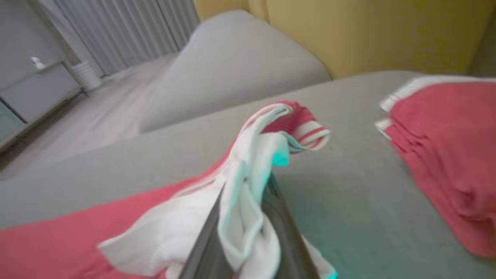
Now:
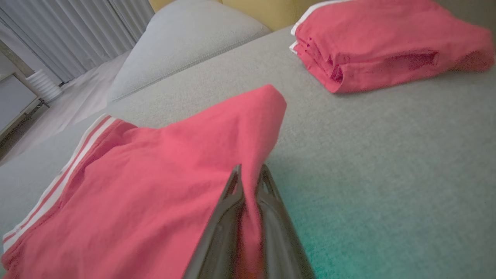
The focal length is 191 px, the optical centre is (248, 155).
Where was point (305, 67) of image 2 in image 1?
[409, 173]
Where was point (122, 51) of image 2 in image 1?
[163, 53]
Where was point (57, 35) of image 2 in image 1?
[107, 31]
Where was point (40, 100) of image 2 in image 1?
[81, 89]
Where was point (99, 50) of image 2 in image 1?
[143, 49]
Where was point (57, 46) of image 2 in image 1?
[106, 41]
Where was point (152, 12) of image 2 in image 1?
[198, 20]
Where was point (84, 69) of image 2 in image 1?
[126, 65]
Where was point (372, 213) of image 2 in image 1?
out of view
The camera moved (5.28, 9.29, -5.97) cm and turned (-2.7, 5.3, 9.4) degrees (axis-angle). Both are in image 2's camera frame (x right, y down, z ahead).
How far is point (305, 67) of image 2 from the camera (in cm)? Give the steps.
Same point in image 1: (409, 173)
Lens distortion: small
Corrected for the turn = (409, 173) rotated by (2.7, -5.3, -9.4) degrees = (381, 140)
Shift in x = 381 - 305 = 76 px
Pixels from centre = 381 - 248 = 133 px
Depth = (focal length × move right - pixels from centre × move ahead) / shift = (191 × 5.28 - 133 × (-5.97)) / 76 = (1008.48 - (-794.01)) / 76 = 1802.49 / 76 = 23.7 cm
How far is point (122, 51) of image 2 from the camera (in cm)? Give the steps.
Same point in image 1: (163, 53)
Lens distortion: small
Corrected for the turn = (163, 53) rotated by (2.7, -5.3, -9.4) degrees = (120, 54)
Shift in y = 54 - 51 = 3 px, too small to triangulate
Estimated depth ≈ 301.8 cm
